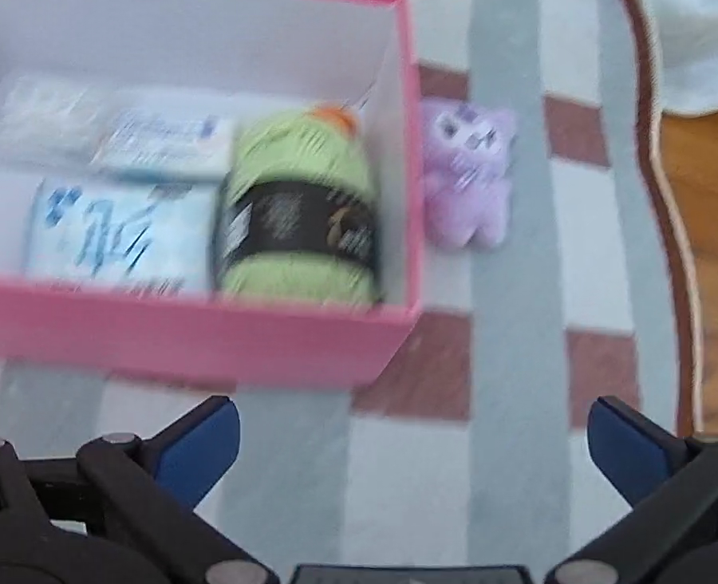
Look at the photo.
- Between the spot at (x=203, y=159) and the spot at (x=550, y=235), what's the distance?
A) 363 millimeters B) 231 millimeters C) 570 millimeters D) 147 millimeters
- B)
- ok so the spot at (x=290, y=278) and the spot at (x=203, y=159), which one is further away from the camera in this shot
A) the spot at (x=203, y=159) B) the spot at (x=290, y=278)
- A)
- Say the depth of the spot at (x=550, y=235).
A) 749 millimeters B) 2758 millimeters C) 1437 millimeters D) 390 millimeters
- D)
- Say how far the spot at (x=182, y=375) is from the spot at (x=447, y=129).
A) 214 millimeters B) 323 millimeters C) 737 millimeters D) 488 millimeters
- A)
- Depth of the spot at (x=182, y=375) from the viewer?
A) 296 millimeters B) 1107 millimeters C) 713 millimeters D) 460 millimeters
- A)
